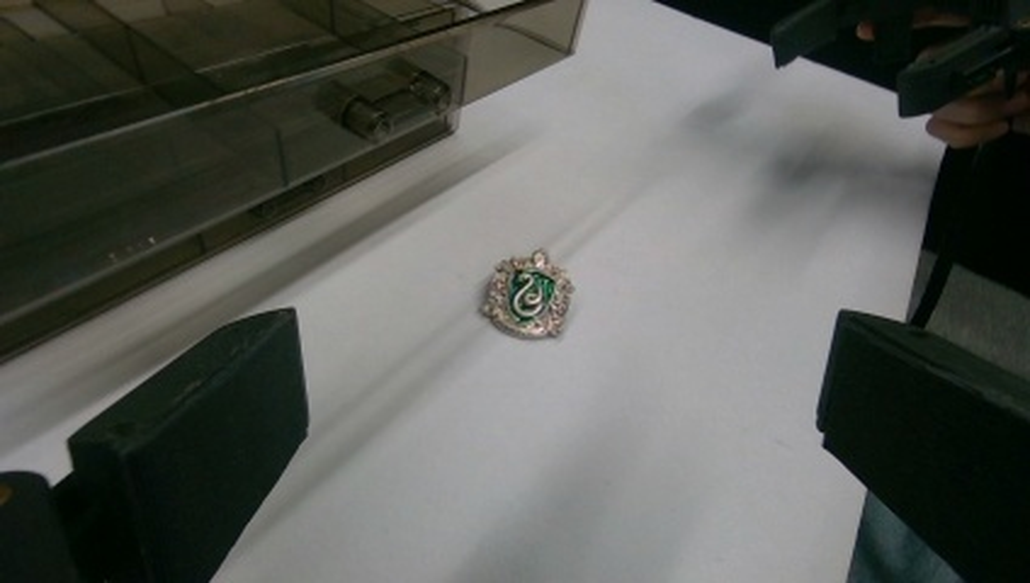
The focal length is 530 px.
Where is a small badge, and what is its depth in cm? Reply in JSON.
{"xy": [530, 287], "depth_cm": 21.6}
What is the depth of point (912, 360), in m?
0.066
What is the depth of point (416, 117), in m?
0.153
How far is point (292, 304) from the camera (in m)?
0.205
